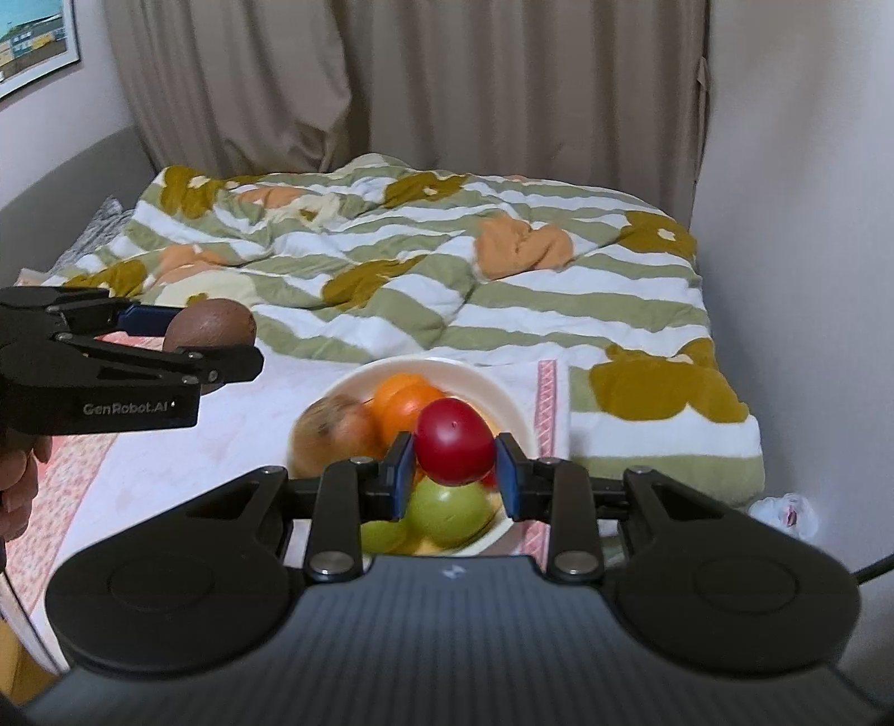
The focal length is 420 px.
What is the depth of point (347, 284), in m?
0.823
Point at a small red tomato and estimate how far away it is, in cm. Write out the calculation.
Pixel: (454, 442)
Edge pixels: (447, 397), (460, 485)
Size in pixels = sqrt((460 - 447)^2 + (485 - 397)^2) = 89 px
Real size: about 3.1 cm
Depth = focal length * real size / size in pixels = 420 * 3.1 / 89 = 14.6 cm
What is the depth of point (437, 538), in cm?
26.9
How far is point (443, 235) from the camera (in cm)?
93.3
